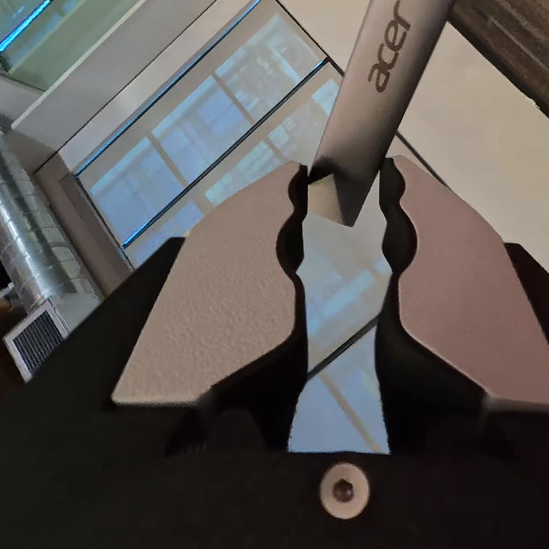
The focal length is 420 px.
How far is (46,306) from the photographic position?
2.382m

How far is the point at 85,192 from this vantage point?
3.421m

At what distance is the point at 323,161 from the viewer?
0.434ft

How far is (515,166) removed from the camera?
2.209 m

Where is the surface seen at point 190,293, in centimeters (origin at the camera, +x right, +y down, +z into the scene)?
(-1.5, 0.2, 8.6)

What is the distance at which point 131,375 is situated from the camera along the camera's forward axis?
0.074 meters

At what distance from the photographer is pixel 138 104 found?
10.420ft

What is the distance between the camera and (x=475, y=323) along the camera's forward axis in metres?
0.073

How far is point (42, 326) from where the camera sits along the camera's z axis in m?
2.392

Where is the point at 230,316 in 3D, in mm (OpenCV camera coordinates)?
(-7, 6, 80)

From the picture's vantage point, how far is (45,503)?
6.3 centimetres

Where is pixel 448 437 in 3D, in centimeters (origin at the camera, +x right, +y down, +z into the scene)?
(2.4, 2.1, 5.9)
